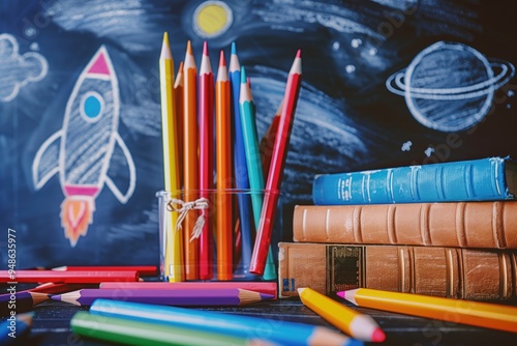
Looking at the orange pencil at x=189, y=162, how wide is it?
0.9 cm
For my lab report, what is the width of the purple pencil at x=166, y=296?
0.9 cm
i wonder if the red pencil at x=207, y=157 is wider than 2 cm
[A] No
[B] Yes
A
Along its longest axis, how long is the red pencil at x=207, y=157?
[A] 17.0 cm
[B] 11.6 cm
A
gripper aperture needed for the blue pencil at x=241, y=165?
0.7 cm
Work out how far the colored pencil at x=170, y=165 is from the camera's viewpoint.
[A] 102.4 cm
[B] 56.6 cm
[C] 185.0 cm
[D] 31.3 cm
B
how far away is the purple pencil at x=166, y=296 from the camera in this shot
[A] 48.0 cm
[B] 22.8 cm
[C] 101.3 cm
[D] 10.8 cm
A
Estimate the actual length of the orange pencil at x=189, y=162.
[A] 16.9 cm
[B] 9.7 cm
A
